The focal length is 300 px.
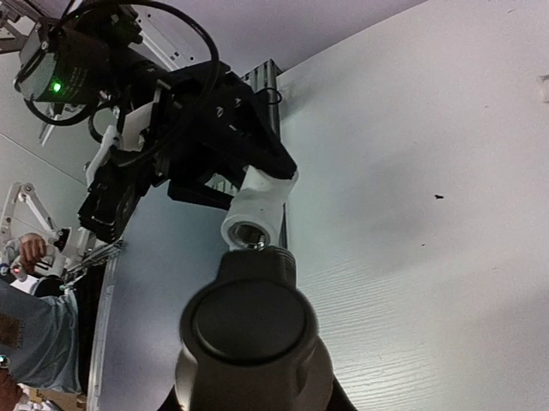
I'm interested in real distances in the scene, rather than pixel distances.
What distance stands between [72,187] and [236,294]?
1990 mm

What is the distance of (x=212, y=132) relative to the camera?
17.6 centimetres

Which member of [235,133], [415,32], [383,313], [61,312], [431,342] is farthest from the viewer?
[61,312]

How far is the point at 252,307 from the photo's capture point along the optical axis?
5.8cm

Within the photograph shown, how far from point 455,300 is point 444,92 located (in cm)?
29.2

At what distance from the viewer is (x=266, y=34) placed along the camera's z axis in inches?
23.11

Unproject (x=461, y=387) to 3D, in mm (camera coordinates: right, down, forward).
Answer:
(183, 172, 202)

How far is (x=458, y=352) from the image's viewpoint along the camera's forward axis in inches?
8.69

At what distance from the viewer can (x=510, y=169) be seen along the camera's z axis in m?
0.258

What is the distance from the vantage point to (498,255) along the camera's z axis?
235 millimetres

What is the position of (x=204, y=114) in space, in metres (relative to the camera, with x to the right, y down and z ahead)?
(-0.039, -0.056, 0.171)

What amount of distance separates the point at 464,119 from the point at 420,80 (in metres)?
0.111

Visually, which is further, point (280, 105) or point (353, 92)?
point (280, 105)

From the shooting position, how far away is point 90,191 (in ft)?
0.461

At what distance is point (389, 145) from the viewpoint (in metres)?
0.381

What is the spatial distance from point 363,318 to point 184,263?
34.1 centimetres

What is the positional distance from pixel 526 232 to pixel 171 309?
1.764 ft

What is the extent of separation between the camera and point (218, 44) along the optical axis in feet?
1.999

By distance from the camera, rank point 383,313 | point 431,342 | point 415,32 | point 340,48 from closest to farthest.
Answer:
point 431,342 < point 383,313 < point 415,32 < point 340,48

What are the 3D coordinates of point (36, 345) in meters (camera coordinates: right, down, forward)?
(-0.778, 0.468, 0.702)

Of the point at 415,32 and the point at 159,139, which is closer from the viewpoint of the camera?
the point at 159,139

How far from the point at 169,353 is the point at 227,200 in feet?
1.192

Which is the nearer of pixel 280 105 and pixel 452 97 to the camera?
pixel 452 97
